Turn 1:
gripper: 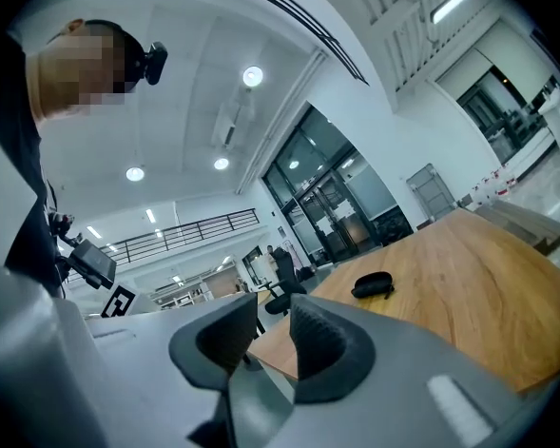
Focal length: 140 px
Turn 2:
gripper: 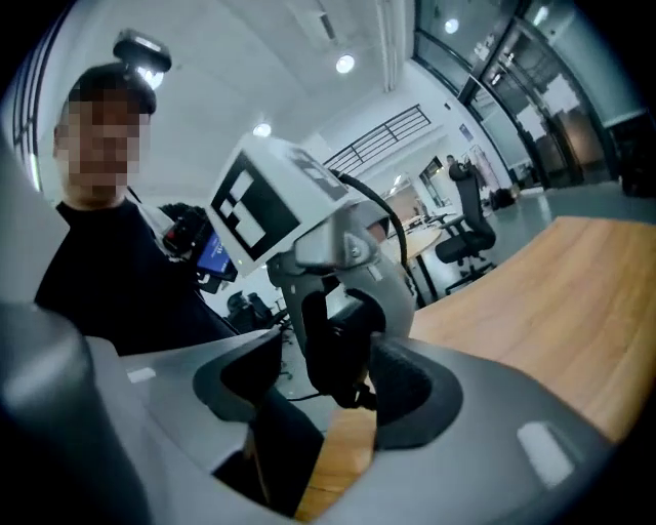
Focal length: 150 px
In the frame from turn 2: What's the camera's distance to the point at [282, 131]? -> About 10.7 feet.
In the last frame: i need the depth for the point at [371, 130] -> It's about 10.8 feet away.
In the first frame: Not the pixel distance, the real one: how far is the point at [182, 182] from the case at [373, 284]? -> I'd say 16.5 feet.
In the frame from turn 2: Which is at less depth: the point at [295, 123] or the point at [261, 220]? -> The point at [261, 220] is nearer the lens.
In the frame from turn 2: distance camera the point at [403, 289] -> I'd say 0.4 feet.
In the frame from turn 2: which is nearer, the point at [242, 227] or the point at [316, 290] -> It's the point at [242, 227].
